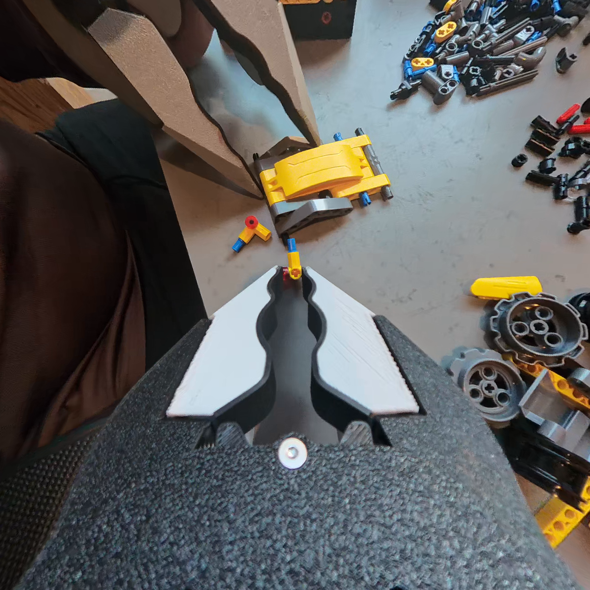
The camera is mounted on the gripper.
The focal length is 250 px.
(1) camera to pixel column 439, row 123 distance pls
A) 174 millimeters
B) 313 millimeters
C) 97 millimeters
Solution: A
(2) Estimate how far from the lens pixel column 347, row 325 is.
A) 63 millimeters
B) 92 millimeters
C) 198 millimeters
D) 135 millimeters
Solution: B
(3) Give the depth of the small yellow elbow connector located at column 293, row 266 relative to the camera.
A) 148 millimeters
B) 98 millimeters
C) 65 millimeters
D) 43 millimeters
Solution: A
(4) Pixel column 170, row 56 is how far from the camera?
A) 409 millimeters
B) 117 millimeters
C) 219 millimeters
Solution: B
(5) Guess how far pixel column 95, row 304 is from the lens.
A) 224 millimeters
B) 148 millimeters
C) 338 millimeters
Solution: A
